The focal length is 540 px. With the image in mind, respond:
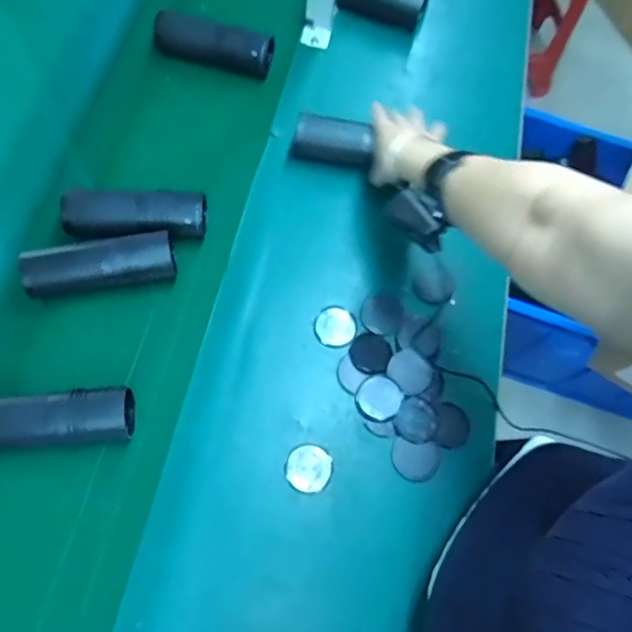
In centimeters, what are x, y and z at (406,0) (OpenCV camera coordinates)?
(13.6, -47.6, 80.7)

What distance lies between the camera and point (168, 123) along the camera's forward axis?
0.870m

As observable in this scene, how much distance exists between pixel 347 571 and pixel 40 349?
433mm

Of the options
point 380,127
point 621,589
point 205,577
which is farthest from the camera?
point 380,127

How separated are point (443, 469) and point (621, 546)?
0.367 metres

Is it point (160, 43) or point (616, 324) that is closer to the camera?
point (616, 324)

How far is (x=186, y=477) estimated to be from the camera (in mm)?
555

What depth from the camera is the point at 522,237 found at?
403 millimetres

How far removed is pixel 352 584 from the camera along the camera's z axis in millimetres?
557

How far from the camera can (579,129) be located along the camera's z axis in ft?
4.250

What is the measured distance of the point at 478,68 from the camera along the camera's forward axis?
3.028ft

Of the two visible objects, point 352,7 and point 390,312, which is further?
point 352,7

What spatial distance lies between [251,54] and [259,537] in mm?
624

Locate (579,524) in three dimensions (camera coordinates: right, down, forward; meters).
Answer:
(0.120, 0.095, 0.244)

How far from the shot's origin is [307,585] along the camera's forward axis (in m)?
0.553

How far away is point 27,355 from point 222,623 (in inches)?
14.57

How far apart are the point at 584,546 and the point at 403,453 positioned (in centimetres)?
35.4

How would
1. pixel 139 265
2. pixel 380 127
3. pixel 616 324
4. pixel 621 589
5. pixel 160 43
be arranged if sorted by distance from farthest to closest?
pixel 160 43 > pixel 380 127 > pixel 139 265 > pixel 616 324 > pixel 621 589

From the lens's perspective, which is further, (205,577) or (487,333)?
(487,333)

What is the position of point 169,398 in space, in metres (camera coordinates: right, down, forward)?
(-0.172, 0.097, 0.630)

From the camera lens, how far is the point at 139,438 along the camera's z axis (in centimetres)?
60.5

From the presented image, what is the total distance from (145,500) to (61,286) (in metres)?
0.257

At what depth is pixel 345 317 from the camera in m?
0.649
